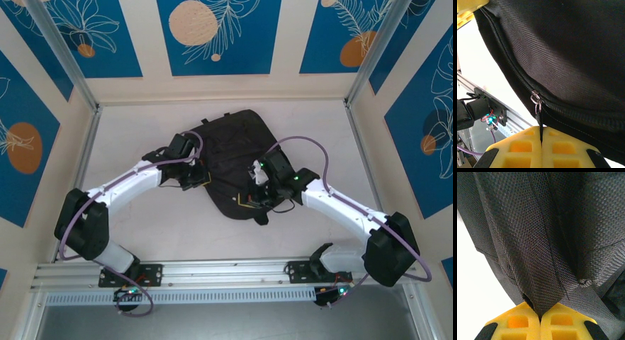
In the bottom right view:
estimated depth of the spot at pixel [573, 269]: 3 inches.
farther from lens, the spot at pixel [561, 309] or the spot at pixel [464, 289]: The spot at pixel [464, 289].
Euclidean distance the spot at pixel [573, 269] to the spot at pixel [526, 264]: 1 inch.
